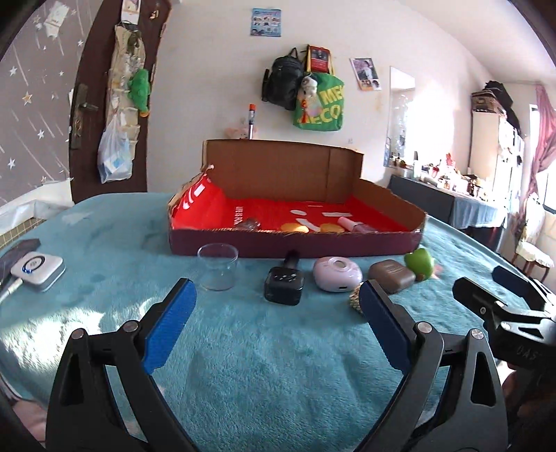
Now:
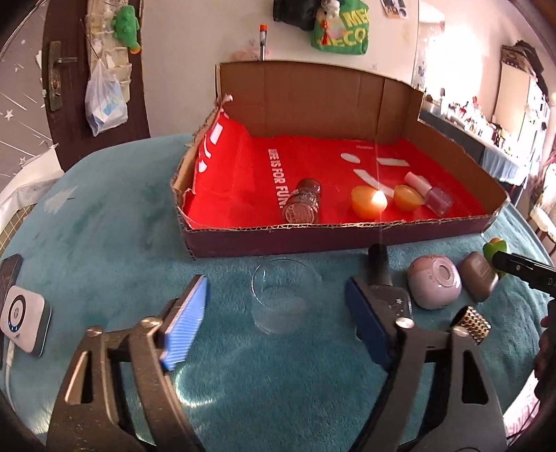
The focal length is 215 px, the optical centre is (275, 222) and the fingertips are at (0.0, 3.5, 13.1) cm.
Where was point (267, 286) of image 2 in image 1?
[214, 269]
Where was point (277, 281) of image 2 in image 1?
[221, 267]
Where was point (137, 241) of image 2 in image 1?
[137, 245]
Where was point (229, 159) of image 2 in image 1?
[206, 206]
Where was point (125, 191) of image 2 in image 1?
[130, 221]
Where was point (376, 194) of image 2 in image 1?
[302, 227]
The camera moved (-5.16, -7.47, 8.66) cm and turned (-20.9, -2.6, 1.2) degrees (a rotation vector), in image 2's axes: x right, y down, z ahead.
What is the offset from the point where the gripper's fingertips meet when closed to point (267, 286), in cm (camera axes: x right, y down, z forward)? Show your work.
Match in image 1: (214, 269)
Lens distortion: small
Corrected for the turn = (214, 269) rotated by (20.9, 2.6, -1.2) degrees = (225, 191)
Disparity in y = 191 - 286 = -95 px
Pixels from centre = 191 - 222 = -31 px
Depth = (focal length · move down - pixels from centre · move ahead) / disparity = (215 · (-7.47) - (-31) · 8.66) / (-95) = (-1606.05 - (-268.46)) / (-95) = -1337.59 / (-95) = 14.1 cm
Right of the camera ≈ -0.6 cm
Down from the camera ≈ 4.4 cm
Offset = (right, down, depth) - fingertips = (-0.6, 4.4, 14.1) - (0.0, 3.5, 13.1) = (-0.6, 0.9, 1.0) cm
Is that point where the fingertips would close? maybe
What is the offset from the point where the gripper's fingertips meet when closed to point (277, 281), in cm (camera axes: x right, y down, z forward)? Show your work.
Match in image 1: (221, 267)
Lens distortion: small
Corrected for the turn = (221, 267) rotated by (20.9, 2.6, -1.2) degrees = (232, 189)
Disparity in y = 189 - 281 = -92 px
Pixels from centre = 189 - 222 = -33 px
Depth = (focal length · move down - pixels from centre · move ahead) / disparity = (215 · (-7.47) - (-33) · 8.66) / (-92) = (-1606.05 - (-285.78)) / (-92) = -1320.27 / (-92) = 14.4 cm
Right of the camera ≈ 0.1 cm
Down from the camera ≈ 4.1 cm
Offset = (right, down, depth) - fingertips = (0.1, 4.1, 14.4) - (0.0, 3.5, 13.1) = (0.1, 0.6, 1.3) cm
Is that point where the fingertips would close? maybe
